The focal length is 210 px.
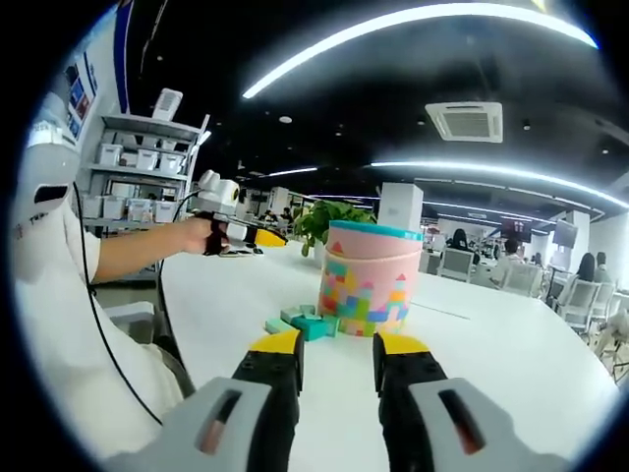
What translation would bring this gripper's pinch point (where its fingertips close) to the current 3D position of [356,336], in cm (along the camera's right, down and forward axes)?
(3.6, 12.2, 21.9)

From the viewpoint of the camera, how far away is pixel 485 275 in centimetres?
228.1

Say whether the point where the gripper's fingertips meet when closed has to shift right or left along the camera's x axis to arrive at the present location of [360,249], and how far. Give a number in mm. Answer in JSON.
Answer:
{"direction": "right", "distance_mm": 39}

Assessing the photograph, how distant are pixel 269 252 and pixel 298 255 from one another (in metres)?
0.16

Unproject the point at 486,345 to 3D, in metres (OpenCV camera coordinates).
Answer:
(0.328, 0.223, 0.300)

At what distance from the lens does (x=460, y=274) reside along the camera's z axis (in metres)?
2.31

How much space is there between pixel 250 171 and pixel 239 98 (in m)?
3.01

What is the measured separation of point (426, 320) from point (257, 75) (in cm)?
305.3

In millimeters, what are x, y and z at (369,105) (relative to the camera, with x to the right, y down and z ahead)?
(545, -1894, 2434)

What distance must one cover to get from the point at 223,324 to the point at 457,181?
5.61 metres

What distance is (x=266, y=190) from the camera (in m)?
5.52

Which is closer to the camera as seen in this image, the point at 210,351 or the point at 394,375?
the point at 394,375

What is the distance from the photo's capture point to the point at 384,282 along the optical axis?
340 mm

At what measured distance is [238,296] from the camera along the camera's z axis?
0.44 metres

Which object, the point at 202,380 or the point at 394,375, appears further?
the point at 202,380

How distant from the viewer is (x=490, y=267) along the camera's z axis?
7.408 feet

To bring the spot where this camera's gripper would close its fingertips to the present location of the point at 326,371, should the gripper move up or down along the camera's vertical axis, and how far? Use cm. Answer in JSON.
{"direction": "down", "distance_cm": 12.2}

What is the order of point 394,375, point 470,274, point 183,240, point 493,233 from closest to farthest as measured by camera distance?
point 394,375 → point 183,240 → point 470,274 → point 493,233

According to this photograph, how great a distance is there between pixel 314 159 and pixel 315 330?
504.7 cm

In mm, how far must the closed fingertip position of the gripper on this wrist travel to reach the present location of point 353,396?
146

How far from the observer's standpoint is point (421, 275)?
1032 millimetres

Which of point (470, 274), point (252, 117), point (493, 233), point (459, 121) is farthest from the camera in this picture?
point (493, 233)

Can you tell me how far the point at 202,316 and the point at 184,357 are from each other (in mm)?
130

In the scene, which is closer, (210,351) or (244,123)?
(210,351)

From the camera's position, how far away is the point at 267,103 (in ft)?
8.72

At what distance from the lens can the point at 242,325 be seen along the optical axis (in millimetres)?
315

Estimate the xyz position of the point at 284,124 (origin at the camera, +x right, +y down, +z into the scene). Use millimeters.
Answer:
(-847, -2134, 3321)
